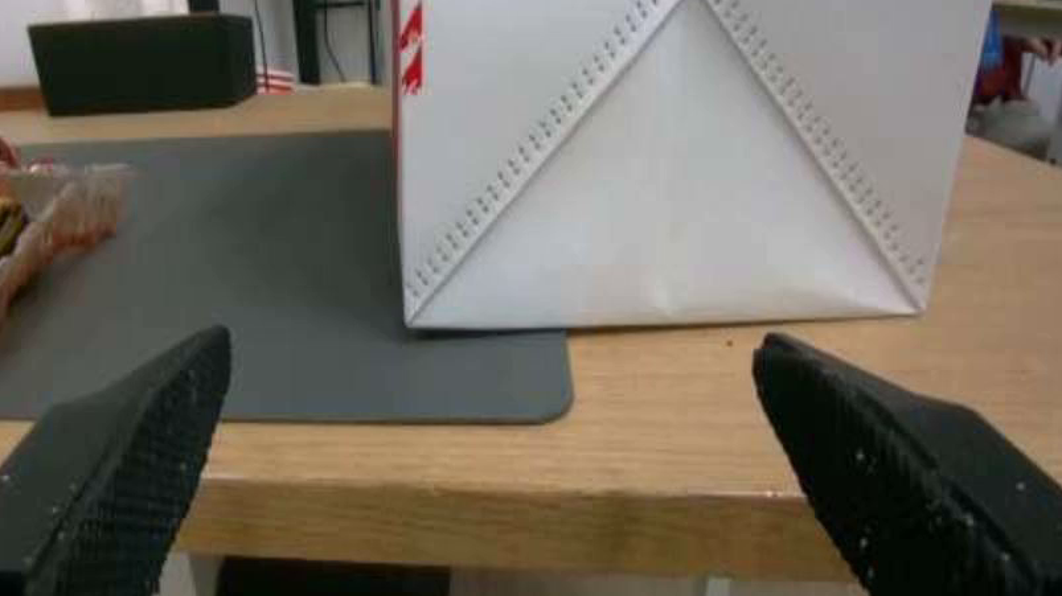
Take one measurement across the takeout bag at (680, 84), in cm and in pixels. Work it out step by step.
True size ≈ 19.9 cm
Opposite edges: (396, 84), (971, 84)
Apparent size = 971 - 396 = 575 px
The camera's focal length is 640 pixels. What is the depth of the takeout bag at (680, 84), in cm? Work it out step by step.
Distance from the camera = focal length * true size / apparent size = 640 * 19.9 / 575 = 22.1 cm
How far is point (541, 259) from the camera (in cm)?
22.5
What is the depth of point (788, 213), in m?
0.23
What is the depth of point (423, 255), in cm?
22.5
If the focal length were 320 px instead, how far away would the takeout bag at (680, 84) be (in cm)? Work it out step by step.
Distance from the camera = focal length * true size / apparent size = 320 * 19.9 / 575 = 11.1 cm
